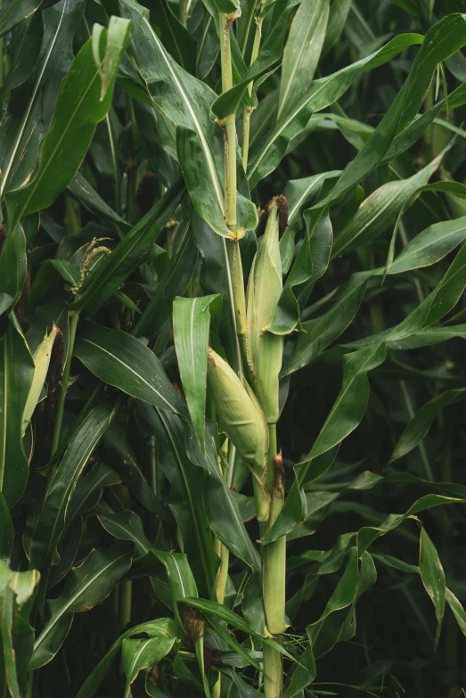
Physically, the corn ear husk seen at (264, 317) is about 28 centimeters in length.
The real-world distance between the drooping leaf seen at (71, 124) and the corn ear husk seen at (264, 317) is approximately 34 centimeters.
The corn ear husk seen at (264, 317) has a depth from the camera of 132 centimeters.
